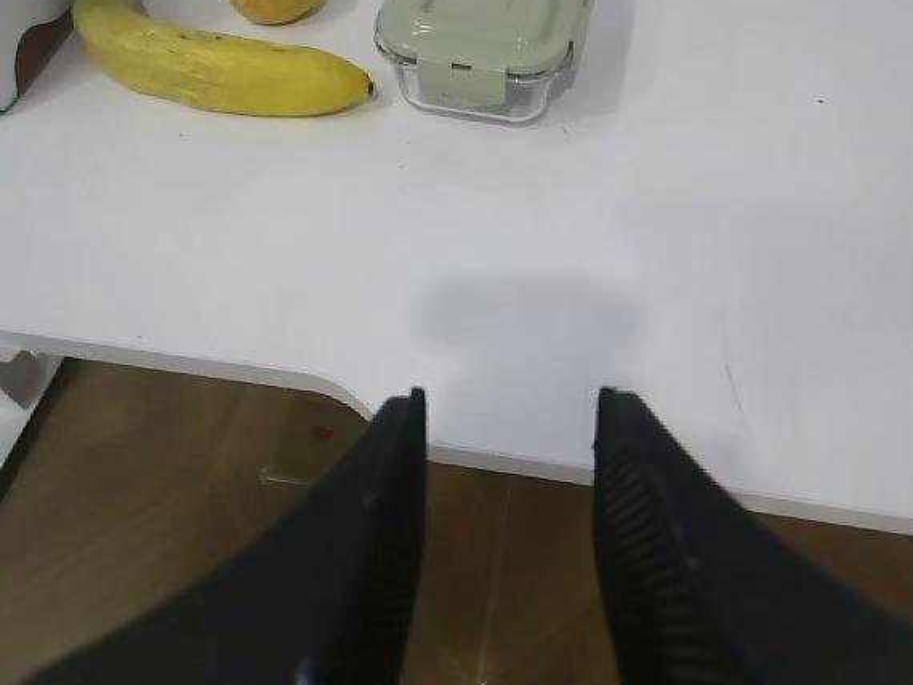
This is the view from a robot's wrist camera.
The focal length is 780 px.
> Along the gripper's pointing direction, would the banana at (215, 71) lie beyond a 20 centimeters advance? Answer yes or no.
yes
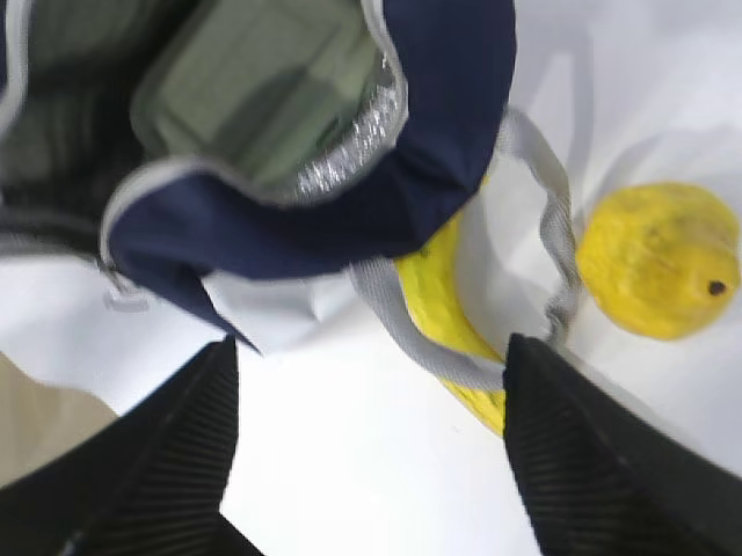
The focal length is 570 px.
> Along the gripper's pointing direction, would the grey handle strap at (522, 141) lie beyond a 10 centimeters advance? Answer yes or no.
yes
